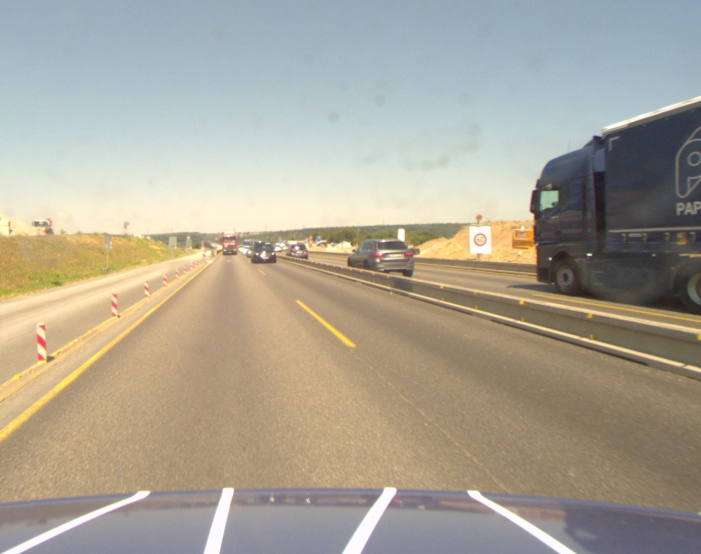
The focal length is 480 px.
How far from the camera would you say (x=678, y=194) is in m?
11.0

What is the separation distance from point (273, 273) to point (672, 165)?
1898cm

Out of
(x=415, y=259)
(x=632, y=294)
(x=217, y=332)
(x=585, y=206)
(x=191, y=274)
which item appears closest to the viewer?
(x=217, y=332)

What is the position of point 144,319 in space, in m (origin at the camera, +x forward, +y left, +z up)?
(10.23, 4.79, -1.01)

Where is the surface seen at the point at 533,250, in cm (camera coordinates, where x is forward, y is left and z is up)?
(3238, -1010, 166)

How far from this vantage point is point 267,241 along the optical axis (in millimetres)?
42523

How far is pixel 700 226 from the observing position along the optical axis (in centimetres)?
1067

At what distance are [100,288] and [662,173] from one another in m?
18.0

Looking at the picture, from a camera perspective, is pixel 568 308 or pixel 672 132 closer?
pixel 672 132

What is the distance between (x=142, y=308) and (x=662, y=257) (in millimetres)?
11483

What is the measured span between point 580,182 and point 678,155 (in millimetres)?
2732

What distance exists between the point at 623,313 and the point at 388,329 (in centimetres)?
546

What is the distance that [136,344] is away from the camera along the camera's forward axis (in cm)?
770

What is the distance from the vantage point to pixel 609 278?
12777mm

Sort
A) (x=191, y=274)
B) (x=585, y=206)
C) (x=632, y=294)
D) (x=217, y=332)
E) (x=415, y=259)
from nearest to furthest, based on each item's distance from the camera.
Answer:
(x=217, y=332)
(x=632, y=294)
(x=585, y=206)
(x=415, y=259)
(x=191, y=274)

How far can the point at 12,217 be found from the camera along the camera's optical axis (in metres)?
54.0

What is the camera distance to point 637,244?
12.6 m

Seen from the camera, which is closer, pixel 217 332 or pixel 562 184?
pixel 217 332

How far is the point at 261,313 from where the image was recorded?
11.5m

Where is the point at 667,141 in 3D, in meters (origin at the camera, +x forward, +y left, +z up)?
(11.18, -5.86, 2.72)

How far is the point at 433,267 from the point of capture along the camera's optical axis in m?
30.1

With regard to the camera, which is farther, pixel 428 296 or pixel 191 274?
pixel 191 274

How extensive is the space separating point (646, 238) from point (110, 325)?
37.2 feet
